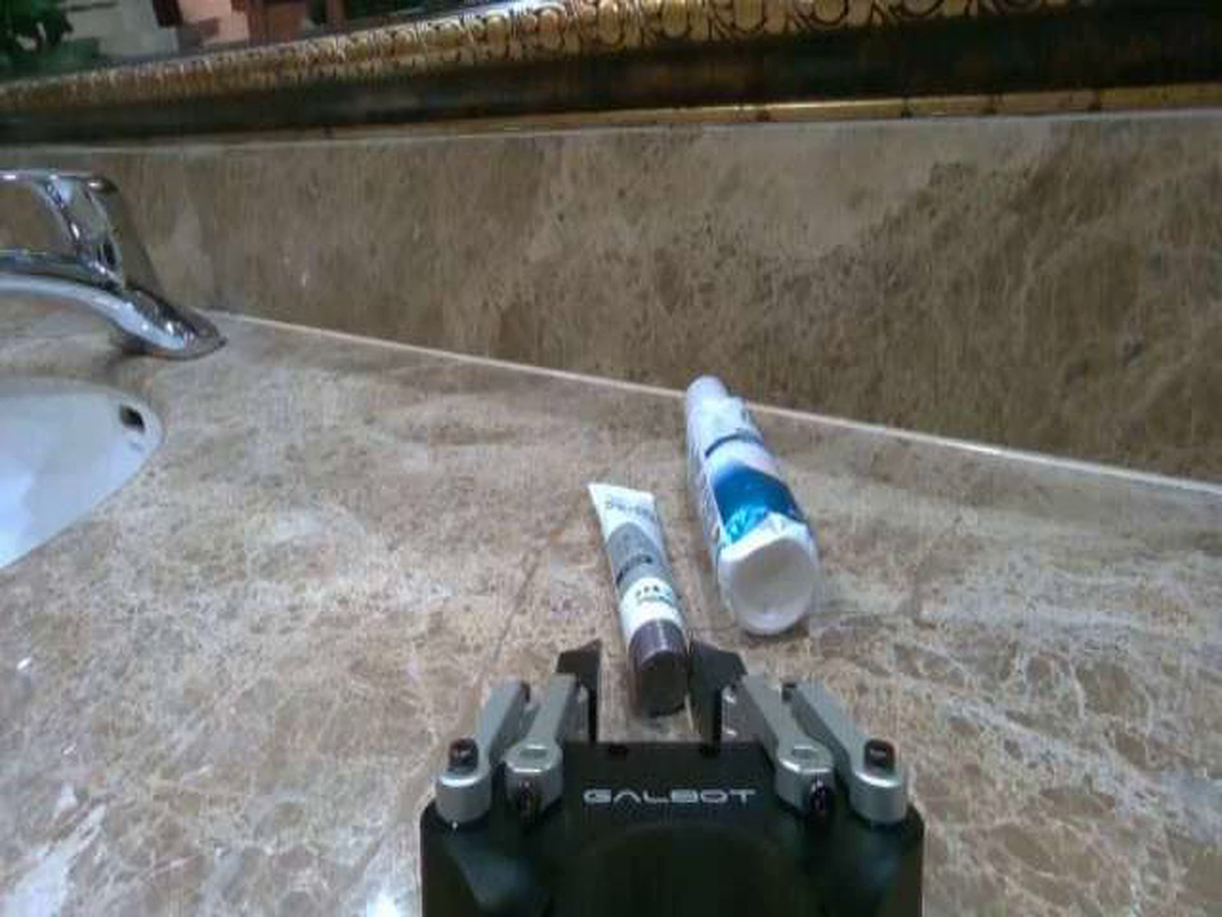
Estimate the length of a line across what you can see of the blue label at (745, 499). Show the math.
Actual span ~ 2.7 cm
Edge pixels: (718, 507), (786, 489)
Span in pixels = sqrt((786 - 718)**2 + (507 - 489)**2) = 70 px
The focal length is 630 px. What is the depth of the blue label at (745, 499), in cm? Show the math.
Distance = focal length * actual span / span in pixels = 630 * 2.7 / 70 = 24.3 cm
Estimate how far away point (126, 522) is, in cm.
34.3
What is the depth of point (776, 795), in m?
0.126
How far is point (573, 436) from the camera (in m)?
0.376
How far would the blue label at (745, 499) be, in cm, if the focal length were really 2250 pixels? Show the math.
Distance = focal length * actual span / span in pixels = 2250 * 2.7 / 70 = 86.8 cm
